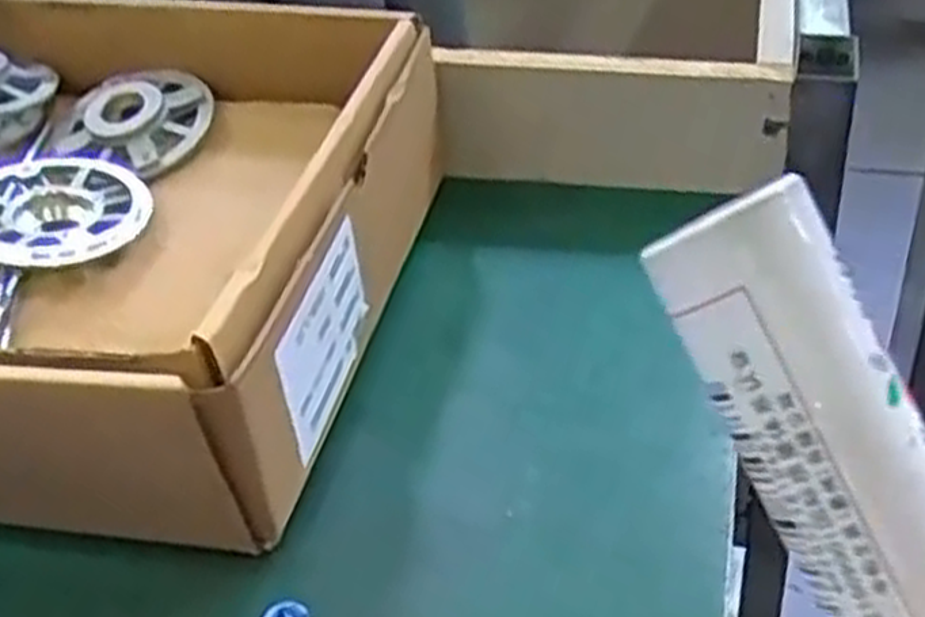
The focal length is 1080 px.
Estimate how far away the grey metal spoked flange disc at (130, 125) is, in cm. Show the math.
Endpoints: (54, 125), (210, 125)
True span ≈ 7.6 cm
Span in the image = 210 - 54 = 156 px
Distance = focal length * true span / span in the image = 1080 * 7.6 / 156 = 52.6 cm
